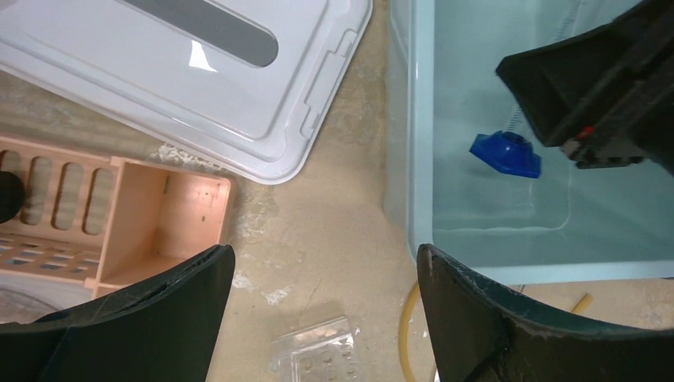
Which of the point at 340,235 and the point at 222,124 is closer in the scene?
the point at 222,124

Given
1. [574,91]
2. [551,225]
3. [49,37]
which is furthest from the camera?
[551,225]

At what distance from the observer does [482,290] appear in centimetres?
9.3

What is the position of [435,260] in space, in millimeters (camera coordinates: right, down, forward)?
(33, 24, 122)

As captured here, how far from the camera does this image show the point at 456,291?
99 millimetres

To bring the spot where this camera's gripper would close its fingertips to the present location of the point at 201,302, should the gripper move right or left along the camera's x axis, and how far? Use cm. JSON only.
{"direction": "left", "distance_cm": 3.9}

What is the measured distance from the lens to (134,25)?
0.28 metres

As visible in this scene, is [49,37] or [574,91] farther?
[49,37]

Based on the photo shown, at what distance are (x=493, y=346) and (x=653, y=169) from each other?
0.892 feet

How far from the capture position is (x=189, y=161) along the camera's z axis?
1.004 ft

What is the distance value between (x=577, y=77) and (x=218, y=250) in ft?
0.68

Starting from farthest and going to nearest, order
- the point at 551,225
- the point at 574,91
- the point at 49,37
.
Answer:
the point at 551,225
the point at 49,37
the point at 574,91

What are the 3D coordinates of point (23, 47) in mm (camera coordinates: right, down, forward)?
(-256, -118, 272)

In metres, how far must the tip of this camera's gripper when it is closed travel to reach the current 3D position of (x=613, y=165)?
0.16

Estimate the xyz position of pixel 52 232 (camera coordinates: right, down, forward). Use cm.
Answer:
(-24.6, 3.3, 28.6)

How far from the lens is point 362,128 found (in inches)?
13.05

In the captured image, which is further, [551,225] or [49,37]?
[551,225]

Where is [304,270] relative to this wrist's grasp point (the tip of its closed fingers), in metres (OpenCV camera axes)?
(-0.028, 0.047, 0.178)

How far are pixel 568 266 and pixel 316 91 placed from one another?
237mm

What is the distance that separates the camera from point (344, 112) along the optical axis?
32.8cm

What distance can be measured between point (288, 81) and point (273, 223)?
5.12 inches

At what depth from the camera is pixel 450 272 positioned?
10.7cm

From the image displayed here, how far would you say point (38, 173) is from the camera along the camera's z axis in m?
0.28

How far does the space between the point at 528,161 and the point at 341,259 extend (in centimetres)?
18.3

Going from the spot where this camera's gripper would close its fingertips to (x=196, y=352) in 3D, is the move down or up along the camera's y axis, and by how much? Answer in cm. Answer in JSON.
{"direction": "down", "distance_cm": 2.6}

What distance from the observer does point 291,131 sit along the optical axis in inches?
12.15

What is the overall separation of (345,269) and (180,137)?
0.630 ft
